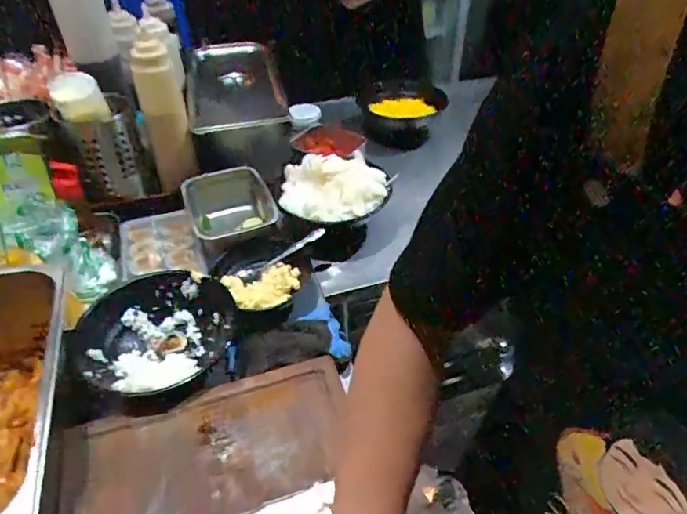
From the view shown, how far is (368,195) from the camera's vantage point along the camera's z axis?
790 millimetres

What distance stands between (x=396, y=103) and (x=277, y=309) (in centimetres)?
65.5

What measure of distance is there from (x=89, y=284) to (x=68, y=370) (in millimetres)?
195

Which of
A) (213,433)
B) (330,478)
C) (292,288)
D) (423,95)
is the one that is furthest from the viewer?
(423,95)

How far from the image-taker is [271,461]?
0.514 m

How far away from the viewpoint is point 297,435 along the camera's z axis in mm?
528

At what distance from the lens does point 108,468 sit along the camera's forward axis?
50.0 centimetres

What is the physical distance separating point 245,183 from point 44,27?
46.4cm

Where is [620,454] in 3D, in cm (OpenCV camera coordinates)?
(14.4, 10.3, 25.8)

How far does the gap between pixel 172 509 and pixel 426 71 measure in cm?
101.9

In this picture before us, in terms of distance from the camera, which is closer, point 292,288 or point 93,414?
point 93,414

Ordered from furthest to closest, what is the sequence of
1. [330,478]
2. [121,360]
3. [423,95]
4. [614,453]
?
[423,95]
[121,360]
[330,478]
[614,453]

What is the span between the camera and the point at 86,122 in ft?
2.530

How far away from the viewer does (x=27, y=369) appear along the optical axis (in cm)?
63.2

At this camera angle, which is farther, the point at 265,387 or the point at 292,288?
the point at 292,288

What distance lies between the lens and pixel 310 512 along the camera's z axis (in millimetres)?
471

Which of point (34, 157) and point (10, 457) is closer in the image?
point (10, 457)

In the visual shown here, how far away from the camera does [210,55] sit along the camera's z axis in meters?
1.068

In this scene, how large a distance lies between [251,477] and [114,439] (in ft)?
0.498

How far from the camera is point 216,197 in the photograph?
35.01 inches

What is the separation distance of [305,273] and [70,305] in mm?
340

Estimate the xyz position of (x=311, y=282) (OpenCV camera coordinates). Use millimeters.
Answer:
(-48, 39, 757)

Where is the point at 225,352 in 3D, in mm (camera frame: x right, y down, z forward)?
(-151, 122, 636)
